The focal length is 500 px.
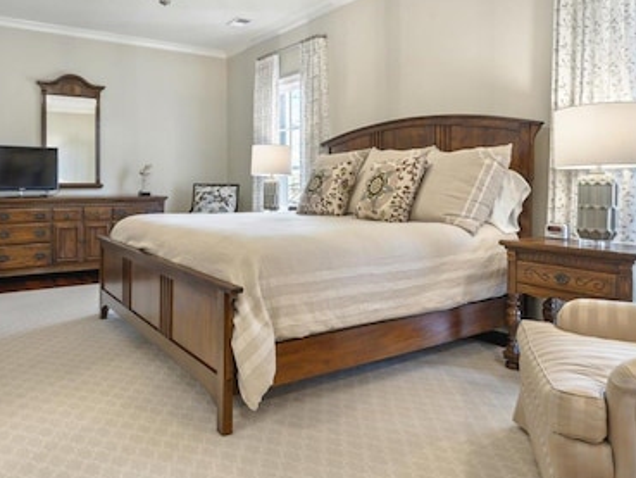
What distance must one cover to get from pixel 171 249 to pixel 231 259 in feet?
2.06

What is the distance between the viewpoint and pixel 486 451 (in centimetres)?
211

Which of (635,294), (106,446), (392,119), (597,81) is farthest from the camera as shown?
(392,119)

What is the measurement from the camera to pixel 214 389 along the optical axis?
219 cm

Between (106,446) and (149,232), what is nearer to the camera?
(106,446)

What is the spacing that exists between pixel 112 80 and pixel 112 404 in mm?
4810

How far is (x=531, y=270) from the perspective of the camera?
9.22 ft

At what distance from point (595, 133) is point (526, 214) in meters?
1.02

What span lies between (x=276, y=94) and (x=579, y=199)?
3.80 m

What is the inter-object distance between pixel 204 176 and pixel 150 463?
17.4ft

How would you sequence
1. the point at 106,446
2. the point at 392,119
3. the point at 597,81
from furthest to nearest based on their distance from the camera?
1. the point at 392,119
2. the point at 597,81
3. the point at 106,446

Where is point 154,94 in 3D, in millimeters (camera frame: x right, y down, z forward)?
(-2153, -1900, 6295)

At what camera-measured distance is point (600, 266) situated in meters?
2.51

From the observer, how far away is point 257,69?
19.5 feet

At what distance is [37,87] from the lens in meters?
5.48

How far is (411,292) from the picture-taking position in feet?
9.00

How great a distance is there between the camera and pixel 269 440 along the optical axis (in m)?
2.10

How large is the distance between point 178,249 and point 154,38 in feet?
14.8

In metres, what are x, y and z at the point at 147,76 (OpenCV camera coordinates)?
(-2.23, -2.11, 6.22)

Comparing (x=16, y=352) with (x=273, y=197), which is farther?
(x=273, y=197)

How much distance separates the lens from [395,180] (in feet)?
11.1

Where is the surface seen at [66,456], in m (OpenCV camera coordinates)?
(-0.96, 0.82, 1.92)

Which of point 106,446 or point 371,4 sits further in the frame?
point 371,4
